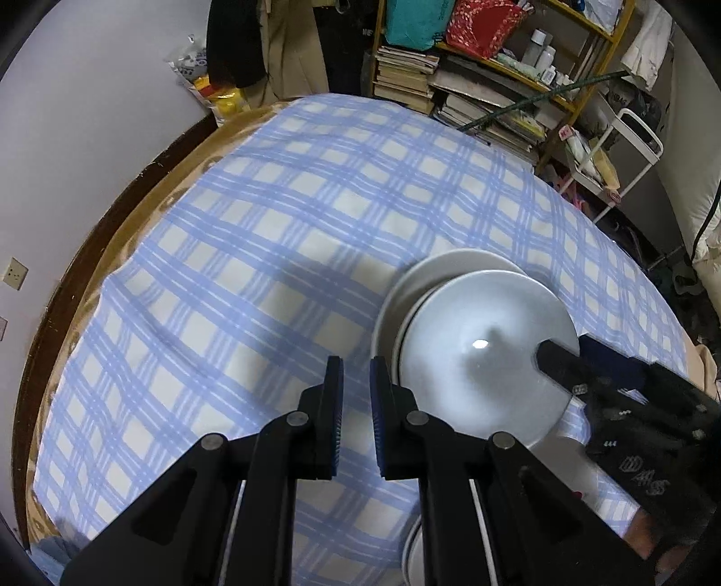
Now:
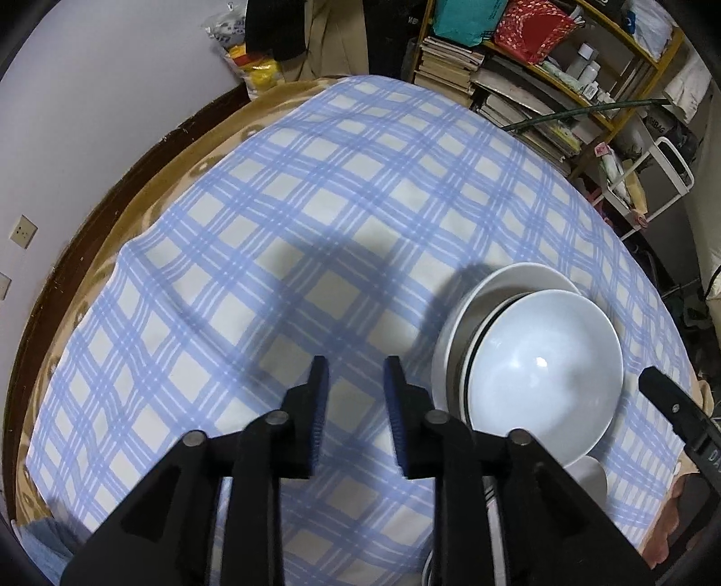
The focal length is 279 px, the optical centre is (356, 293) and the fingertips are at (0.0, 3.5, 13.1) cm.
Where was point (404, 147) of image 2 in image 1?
[346, 160]
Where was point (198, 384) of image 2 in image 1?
[174, 393]
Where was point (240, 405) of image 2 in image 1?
[211, 410]
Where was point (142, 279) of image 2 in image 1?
[123, 306]
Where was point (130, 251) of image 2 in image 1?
[111, 283]
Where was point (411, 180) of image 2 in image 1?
[353, 190]
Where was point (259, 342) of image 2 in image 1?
[222, 352]
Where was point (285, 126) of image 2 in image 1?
[240, 155]
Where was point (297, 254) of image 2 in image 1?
[249, 270]
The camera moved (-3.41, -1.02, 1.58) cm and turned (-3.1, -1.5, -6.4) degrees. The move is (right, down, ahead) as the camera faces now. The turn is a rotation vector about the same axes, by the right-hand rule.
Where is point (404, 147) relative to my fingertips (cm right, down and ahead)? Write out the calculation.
In image 1: (346, 160)
Lens distortion: too large to triangulate
Estimated depth ~ 24.6 cm
Right of the camera ~ 4.7 cm
Down from the camera ~ -14.5 cm
From the fingertips = (right, down, depth) - fingertips = (4.7, -14.5, 24.6) - (0.0, 3.5, 13.1) = (4.7, -18.0, 11.5) cm
Between the fingers? no
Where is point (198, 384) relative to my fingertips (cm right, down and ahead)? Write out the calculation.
In image 1: (174, 393)
Lens distortion: too large to triangulate
Estimated depth ~ 16.2 cm
Right of the camera ~ -10.9 cm
Down from the camera ~ 6.2 cm
From the fingertips = (right, down, depth) - fingertips = (-10.9, 6.2, 16.2) - (0.0, 3.5, 13.1) = (-10.9, 2.7, 3.1) cm
Between the fingers? no
